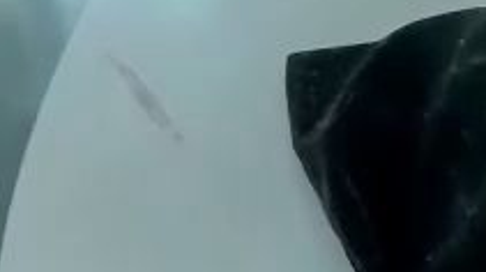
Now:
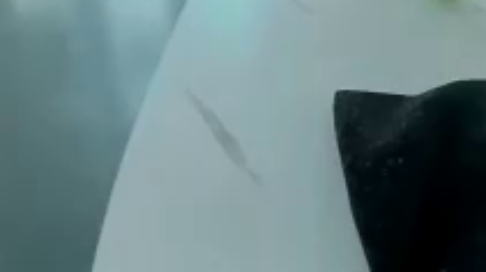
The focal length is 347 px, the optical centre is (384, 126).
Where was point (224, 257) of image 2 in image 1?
[147, 229]
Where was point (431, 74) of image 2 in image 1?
[388, 24]
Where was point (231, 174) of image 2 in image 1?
[155, 136]
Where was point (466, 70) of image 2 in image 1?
[421, 15]
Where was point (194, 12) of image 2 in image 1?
out of view
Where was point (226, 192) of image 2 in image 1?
[149, 157]
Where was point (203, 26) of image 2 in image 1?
out of view
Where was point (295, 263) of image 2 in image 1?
[229, 231]
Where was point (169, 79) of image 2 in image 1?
[90, 42]
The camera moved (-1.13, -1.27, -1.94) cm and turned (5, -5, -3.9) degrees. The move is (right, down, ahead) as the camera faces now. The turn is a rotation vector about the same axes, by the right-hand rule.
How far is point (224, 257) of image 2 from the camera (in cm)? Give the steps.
In image 1: (147, 229)
Lens distortion: too large to triangulate
Depth ≈ 12.9 cm
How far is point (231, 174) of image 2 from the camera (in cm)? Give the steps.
In image 1: (155, 136)
Lens distortion: too large to triangulate
Depth ≈ 15.5 cm
